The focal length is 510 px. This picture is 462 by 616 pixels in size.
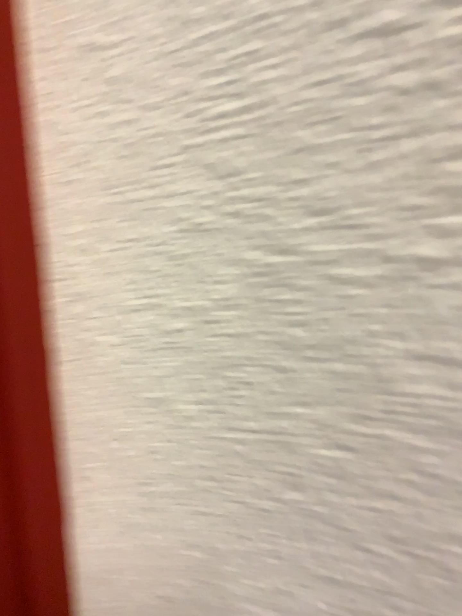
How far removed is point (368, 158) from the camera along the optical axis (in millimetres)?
185

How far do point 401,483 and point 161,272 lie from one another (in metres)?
0.14

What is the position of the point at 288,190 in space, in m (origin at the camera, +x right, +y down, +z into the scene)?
(0.02, -0.04, 0.20)

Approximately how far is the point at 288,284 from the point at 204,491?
107 millimetres

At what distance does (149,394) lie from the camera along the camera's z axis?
0.26 meters

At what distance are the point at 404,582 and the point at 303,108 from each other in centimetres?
16

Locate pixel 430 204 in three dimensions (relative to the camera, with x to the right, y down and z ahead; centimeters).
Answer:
(7, -3, 18)

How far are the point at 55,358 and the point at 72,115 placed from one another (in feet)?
0.48

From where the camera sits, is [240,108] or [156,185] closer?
[240,108]

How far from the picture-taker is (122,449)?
0.29 metres

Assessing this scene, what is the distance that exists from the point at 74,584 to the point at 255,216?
0.27 meters

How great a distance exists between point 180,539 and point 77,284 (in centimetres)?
15

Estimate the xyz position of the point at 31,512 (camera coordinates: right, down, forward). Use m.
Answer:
(-0.14, 0.15, 0.36)

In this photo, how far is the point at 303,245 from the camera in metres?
0.20

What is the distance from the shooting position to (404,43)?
171 millimetres

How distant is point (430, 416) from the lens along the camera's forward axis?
0.17 metres

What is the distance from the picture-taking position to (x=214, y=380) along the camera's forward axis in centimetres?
22

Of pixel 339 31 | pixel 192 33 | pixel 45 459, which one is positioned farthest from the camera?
pixel 45 459

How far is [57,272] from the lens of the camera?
0.31 metres

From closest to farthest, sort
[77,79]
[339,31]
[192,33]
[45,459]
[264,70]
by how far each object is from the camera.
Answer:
[339,31], [264,70], [192,33], [77,79], [45,459]

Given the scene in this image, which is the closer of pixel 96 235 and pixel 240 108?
pixel 240 108

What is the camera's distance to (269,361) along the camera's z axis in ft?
0.67
